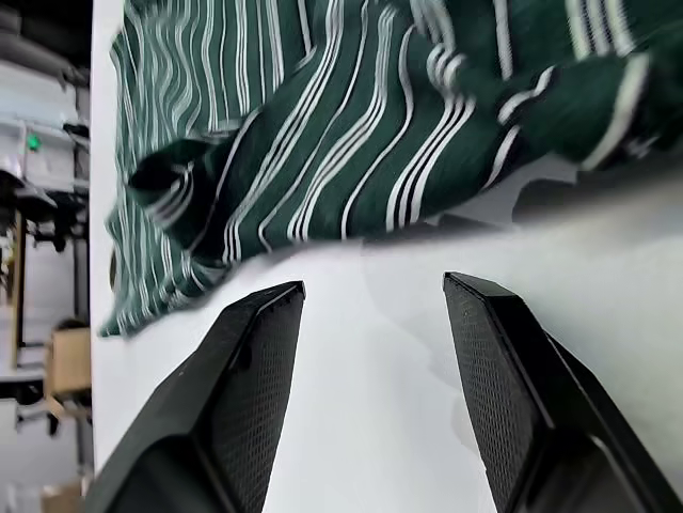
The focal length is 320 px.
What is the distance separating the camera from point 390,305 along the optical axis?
0.13 meters

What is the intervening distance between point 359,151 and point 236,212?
0.299 ft

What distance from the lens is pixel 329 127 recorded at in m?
0.14

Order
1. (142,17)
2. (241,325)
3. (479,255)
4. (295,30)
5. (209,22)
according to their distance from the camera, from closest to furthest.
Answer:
(241,325), (479,255), (295,30), (209,22), (142,17)

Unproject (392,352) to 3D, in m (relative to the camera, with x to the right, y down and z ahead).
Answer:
(0.016, 0.030, 0.125)

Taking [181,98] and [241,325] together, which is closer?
[241,325]

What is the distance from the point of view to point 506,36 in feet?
0.28

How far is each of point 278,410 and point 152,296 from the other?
0.28m

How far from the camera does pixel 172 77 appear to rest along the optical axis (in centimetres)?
29.3

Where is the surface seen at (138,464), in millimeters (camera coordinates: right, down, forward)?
(-31, 28, 48)

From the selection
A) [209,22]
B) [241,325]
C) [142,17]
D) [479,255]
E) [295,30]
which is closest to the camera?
[241,325]

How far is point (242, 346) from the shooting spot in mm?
62

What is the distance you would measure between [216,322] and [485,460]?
6.7 cm

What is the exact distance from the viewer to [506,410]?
0.200ft

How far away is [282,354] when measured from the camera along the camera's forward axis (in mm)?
82

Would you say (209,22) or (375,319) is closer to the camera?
(375,319)

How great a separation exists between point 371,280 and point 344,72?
0.08m

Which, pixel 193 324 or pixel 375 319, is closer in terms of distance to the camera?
pixel 375 319

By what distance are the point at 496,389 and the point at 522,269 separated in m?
0.04

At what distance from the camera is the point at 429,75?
99mm

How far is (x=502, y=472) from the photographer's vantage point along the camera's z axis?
64 millimetres

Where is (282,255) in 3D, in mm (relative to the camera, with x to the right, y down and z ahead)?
(-38, -10, 178)

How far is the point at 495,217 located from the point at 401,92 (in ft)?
0.17
